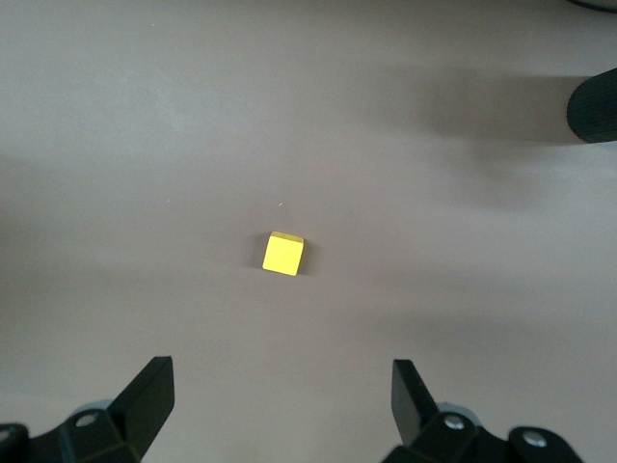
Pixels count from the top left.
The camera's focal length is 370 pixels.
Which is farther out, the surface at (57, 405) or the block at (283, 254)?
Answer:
surface at (57, 405)
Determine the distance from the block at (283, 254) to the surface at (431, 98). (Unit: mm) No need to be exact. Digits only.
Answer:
317
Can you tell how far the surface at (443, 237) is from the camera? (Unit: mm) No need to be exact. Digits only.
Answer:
582
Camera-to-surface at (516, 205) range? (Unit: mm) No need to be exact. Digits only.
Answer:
573
